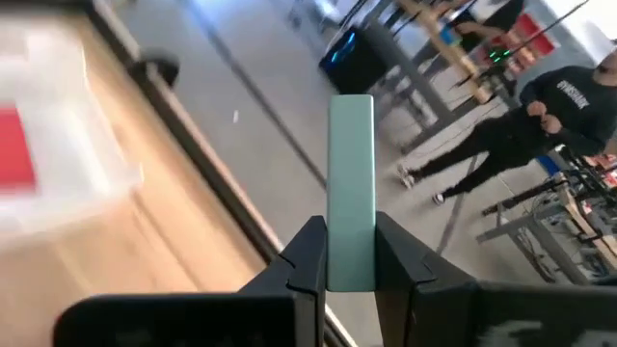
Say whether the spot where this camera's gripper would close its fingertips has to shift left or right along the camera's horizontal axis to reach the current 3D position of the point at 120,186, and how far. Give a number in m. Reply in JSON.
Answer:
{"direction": "left", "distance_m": 0.196}

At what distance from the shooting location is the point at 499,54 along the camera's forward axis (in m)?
2.773

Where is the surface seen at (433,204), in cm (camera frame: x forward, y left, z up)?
(294.5, -111.7, -28.4)

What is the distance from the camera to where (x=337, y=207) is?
0.095m

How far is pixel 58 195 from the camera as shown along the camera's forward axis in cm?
32.4

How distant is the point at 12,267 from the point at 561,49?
15.151 feet

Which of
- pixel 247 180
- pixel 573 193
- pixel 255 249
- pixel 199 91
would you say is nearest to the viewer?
pixel 255 249

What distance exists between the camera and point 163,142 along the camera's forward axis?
17.18 inches

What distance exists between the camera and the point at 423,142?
3.220 metres

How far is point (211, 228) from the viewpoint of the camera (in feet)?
1.367

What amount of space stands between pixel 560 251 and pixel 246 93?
9.559 ft

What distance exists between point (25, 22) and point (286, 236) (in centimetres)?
138.8

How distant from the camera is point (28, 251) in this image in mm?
287

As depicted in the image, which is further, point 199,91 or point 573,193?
point 573,193

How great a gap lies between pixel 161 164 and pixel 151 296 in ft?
1.399

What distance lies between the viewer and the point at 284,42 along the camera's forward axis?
9.209 feet

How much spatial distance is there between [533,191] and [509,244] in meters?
0.754

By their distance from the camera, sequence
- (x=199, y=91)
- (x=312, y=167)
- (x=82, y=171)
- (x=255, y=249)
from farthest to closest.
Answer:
(x=312, y=167), (x=199, y=91), (x=255, y=249), (x=82, y=171)

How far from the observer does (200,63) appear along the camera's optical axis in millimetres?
1933

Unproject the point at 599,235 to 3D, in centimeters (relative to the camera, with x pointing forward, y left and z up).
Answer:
(238.2, -218.8, -46.9)

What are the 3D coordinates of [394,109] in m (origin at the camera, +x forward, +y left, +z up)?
(3.406, -0.870, 0.713)

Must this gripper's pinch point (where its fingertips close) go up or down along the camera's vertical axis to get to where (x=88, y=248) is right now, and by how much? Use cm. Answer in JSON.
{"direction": "down", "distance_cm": 5.7}

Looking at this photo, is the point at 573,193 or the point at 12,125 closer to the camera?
the point at 12,125

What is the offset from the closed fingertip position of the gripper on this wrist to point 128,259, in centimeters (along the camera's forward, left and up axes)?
(22.6, 21.2, -7.3)

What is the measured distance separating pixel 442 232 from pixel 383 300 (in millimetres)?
2975

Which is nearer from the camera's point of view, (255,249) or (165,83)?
(255,249)

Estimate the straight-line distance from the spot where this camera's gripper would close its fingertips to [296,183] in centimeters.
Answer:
183.2
